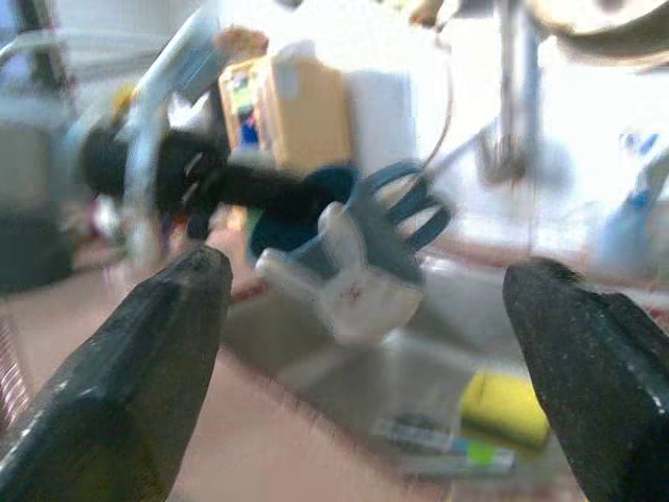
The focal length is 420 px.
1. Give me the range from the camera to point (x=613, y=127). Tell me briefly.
Looks like 45.9 centimeters.
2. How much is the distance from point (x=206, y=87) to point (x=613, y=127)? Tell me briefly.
Estimated: 44.8 centimeters.
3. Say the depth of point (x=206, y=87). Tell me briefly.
About 20.8 centimeters from the camera.
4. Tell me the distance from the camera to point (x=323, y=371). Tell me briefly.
About 60.3 centimeters.
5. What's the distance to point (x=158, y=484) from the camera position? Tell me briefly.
Somewhere near 6.7 centimeters.
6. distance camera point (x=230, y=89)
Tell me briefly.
Somewhere near 67.2 centimeters.
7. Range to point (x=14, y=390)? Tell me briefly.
38.0 centimeters, roughly.
